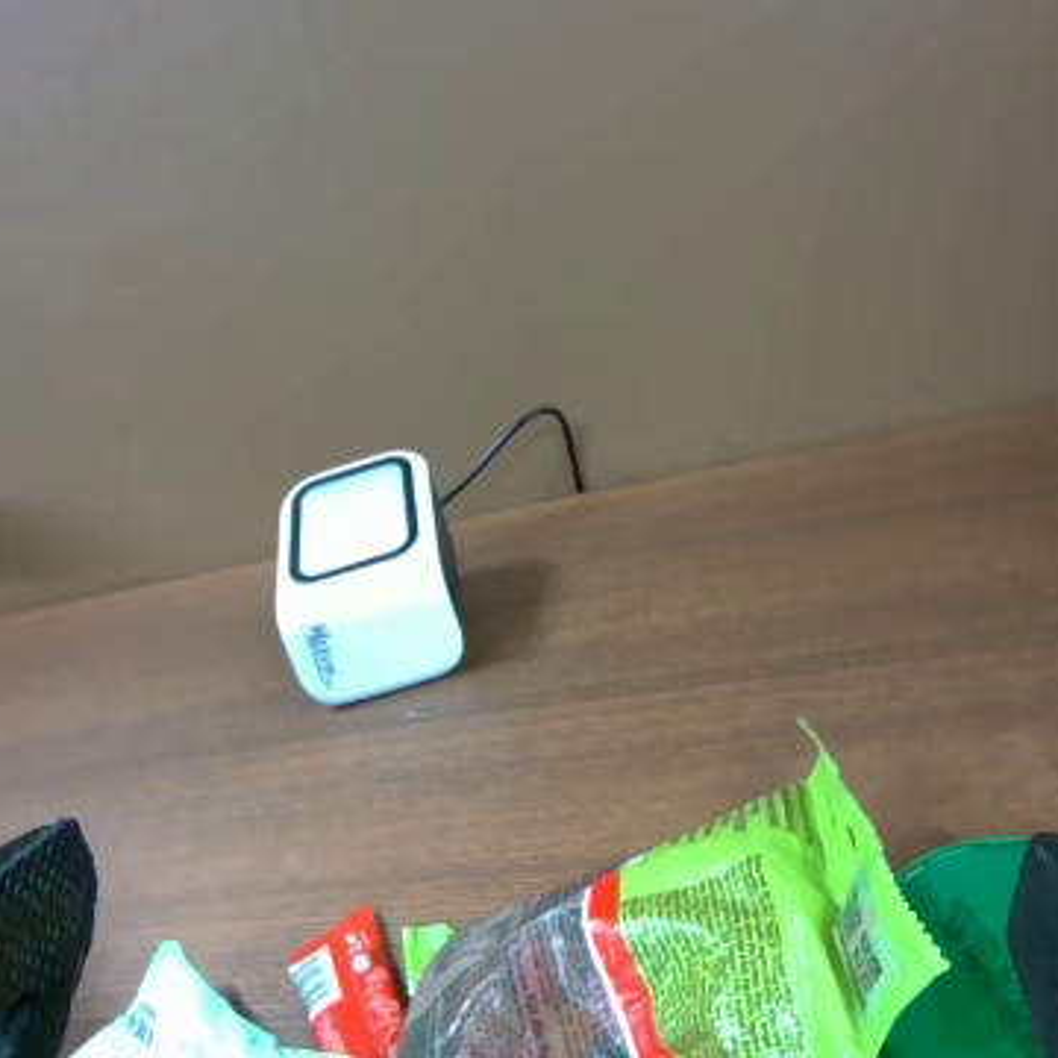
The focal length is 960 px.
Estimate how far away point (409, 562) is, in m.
0.48
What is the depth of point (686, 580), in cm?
50.4
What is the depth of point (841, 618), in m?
0.44
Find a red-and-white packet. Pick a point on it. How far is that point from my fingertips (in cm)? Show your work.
Where the fingertips would meet: pixel (550, 875), depth: about 9.5 cm
Red-and-white packet: pixel (342, 959), depth: about 33.5 cm
Forward = object depth - fingertip depth = 33.5 - 9.5 = 24.0 cm
Right of the fingertips: about -7.4 cm
Down from the fingertips: about 11.8 cm
Straight-line distance = sqrt(forward^2 + right^2 + down^2) = sqrt(24.0^2 + (-7.4)^2 + 11.8^2) = 27.7 cm
